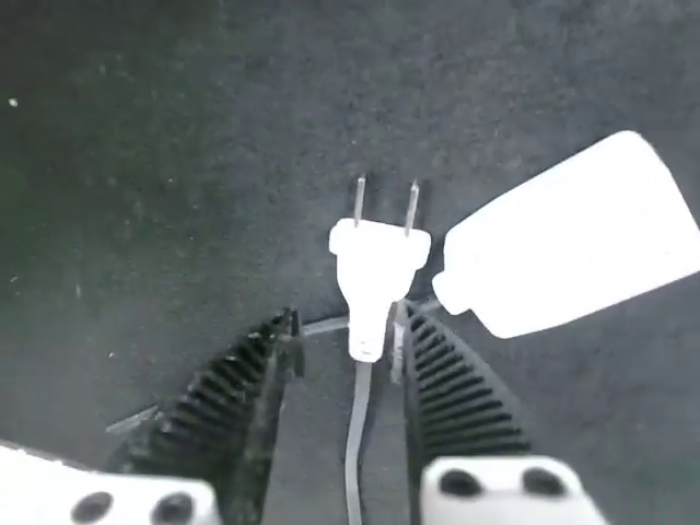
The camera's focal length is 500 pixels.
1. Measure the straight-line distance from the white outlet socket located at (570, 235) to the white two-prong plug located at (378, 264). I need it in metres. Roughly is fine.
0.05 m
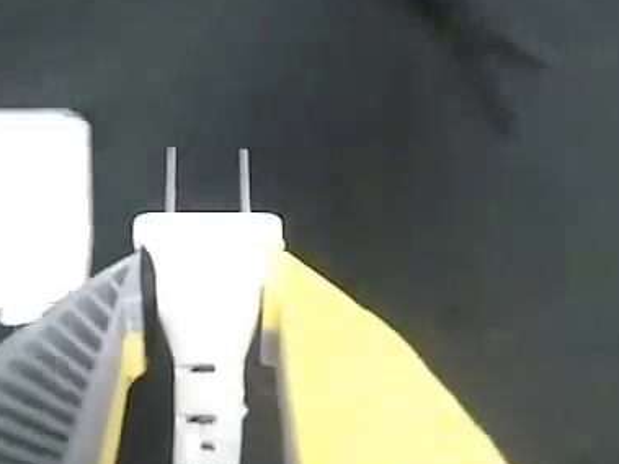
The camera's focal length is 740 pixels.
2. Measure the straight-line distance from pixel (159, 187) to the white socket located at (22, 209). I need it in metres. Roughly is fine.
0.04 m
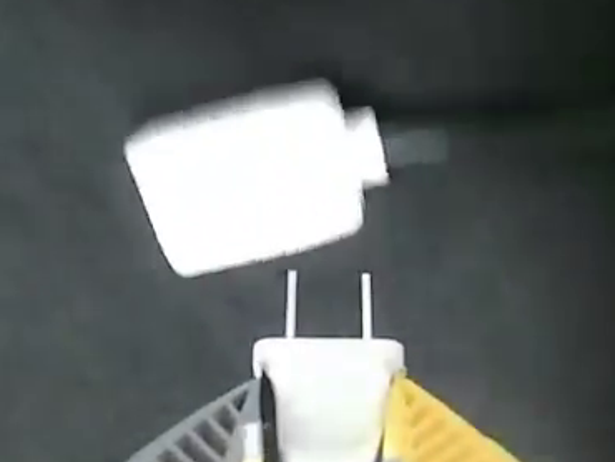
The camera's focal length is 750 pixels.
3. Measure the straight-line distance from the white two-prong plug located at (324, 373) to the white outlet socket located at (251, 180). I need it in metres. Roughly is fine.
0.07 m
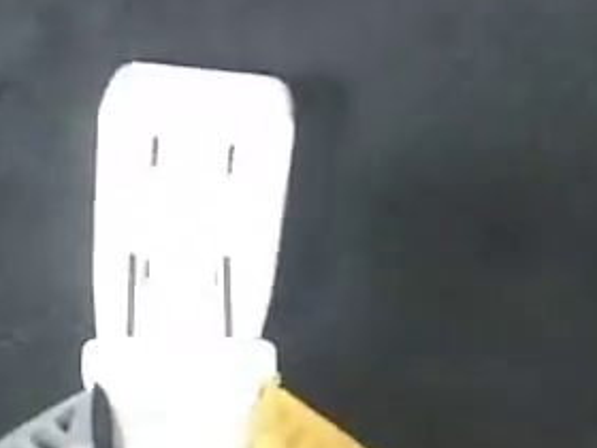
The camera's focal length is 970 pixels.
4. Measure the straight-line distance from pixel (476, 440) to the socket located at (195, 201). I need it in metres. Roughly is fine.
0.09 m
